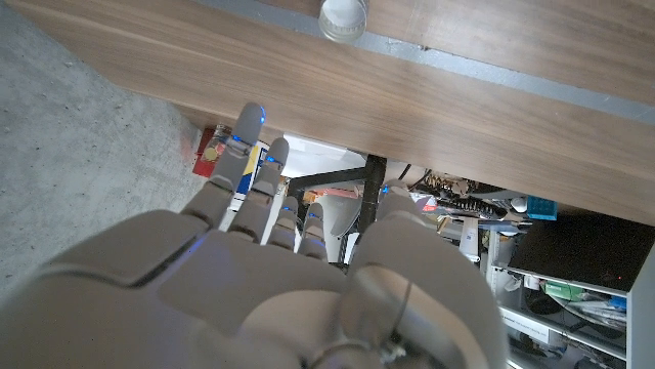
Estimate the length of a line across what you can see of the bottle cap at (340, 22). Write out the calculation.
True size ≈ 3.7 cm
Opposite edges: (318, 22), (365, 22)
Apparent size = 365 - 318 = 47 px
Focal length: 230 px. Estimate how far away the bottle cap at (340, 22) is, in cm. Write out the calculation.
Distance = focal length × true size / apparent size = 230 × 3.7 / 47 = 18.1 cm
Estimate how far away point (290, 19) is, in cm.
19.8
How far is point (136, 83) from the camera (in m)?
0.391
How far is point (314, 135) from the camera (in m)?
0.434
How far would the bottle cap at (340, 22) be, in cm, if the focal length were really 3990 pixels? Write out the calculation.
Distance = focal length × true size / apparent size = 3990 × 3.7 / 47 = 314.1 cm
